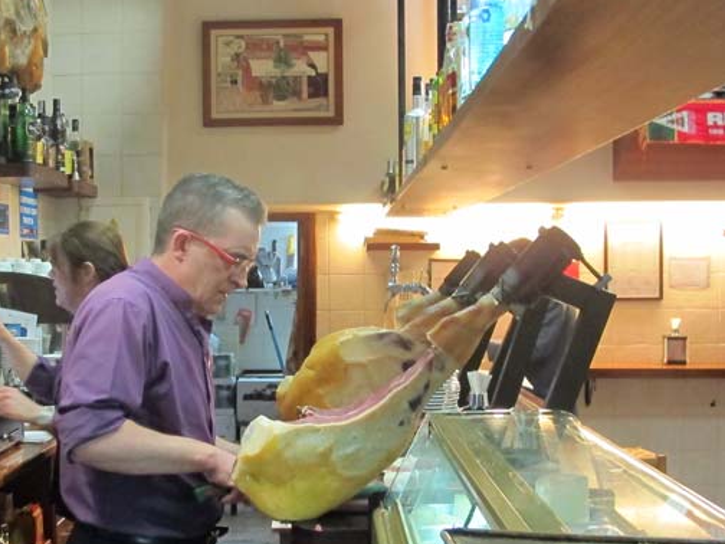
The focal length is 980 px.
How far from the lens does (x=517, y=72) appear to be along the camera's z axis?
1598 millimetres

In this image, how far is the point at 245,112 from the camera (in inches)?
255

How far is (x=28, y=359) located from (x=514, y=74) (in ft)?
6.63

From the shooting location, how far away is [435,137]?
2572 mm

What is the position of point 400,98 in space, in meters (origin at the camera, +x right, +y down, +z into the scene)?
(0.16, -0.74, 4.36)

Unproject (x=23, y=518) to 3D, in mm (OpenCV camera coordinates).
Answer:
(-1182, 858, 3279)

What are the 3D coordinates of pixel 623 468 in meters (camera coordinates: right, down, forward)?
(0.44, 0.33, 1.67)

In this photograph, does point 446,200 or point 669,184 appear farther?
point 669,184

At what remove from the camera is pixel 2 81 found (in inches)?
168

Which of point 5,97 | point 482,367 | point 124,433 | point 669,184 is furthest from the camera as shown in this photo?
point 669,184

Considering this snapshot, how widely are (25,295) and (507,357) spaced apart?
294cm

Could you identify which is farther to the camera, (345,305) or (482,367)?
(345,305)

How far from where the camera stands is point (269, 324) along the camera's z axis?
253 inches

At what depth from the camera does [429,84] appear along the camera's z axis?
126 inches

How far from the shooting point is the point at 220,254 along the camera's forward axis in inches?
83.2

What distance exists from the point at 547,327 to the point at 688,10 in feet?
2.81

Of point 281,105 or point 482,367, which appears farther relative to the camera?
point 281,105

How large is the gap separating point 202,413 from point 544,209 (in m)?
4.73

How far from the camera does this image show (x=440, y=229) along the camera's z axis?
6.70m

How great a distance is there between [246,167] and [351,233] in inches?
33.2

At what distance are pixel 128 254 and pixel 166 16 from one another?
59.4 inches

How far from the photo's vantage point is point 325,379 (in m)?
1.41

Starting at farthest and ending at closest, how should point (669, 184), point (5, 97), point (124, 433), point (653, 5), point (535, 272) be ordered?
point (669, 184) → point (5, 97) → point (124, 433) → point (535, 272) → point (653, 5)
